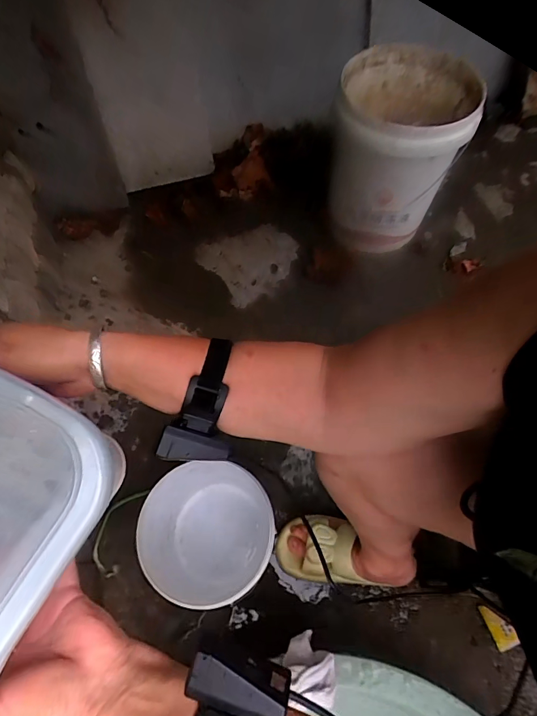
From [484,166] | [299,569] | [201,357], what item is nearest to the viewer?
[201,357]

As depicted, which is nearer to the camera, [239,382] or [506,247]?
[239,382]

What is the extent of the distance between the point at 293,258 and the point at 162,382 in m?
0.742

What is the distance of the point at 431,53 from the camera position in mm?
825

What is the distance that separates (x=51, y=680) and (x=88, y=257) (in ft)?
3.213

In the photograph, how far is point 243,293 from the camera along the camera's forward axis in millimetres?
1000

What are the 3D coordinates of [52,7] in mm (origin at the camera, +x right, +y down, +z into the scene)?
(-432, -702, 778)

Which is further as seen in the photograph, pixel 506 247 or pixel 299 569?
pixel 506 247

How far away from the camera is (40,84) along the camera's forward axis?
2.646 feet

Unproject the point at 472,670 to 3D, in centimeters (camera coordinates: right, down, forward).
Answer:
(35.3, 54.0, 67.1)

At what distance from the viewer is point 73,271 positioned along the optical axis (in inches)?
40.34

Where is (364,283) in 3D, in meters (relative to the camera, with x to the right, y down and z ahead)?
(0.246, -0.191, 0.997)

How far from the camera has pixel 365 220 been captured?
0.908 m

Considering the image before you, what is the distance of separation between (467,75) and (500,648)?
1094 millimetres

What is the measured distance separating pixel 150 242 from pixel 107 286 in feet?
0.541

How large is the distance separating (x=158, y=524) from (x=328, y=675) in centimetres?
37.9

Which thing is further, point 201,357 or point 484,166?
point 484,166

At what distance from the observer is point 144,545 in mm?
722

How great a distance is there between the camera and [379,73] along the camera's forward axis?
2.620 ft

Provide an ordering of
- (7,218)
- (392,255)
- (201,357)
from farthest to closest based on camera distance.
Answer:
(392,255)
(7,218)
(201,357)

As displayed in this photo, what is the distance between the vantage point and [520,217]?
40.36 inches

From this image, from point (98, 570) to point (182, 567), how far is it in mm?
166

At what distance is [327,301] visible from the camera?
1008mm
